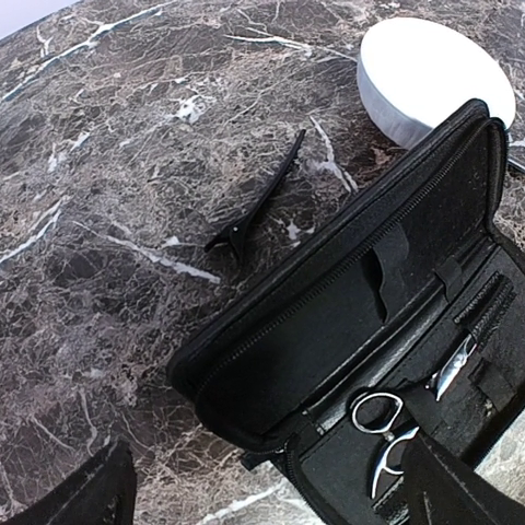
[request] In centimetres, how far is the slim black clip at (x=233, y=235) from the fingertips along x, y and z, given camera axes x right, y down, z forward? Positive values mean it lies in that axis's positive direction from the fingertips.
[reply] -2.0, -7.1, 13.6
